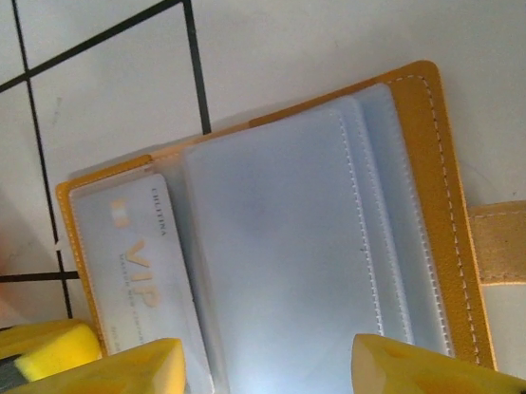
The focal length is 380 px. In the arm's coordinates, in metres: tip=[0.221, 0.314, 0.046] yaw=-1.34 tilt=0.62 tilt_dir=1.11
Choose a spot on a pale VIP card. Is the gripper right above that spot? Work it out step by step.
Pale VIP card: pixel (136, 273)
Where the gripper would land: (307, 322)
Gap right in the picture ≈ -0.073 m
Gap up in the picture ≈ 0.009 m
Picture right, in the arm's axes = (cos(yaw), sin(yaw)) = (cos(-1.34), sin(-1.34)) = (0.229, -0.973)
Picture up, in the arm's axes = (-sin(yaw), cos(yaw)) = (0.973, 0.229)
Move = gap right * picture right + gap up * picture up = -0.073 * (0.229, -0.973) + 0.009 * (0.973, 0.229) = (-0.008, 0.073) m
Target = tip + move = (0.221, 0.314) + (-0.008, 0.073) = (0.213, 0.387) m
Distance to move = sqrt((-0.008)^2 + 0.073^2) = 0.073 m
Lined up (within 0.02 m)? 0.073 >= 0.02, so no
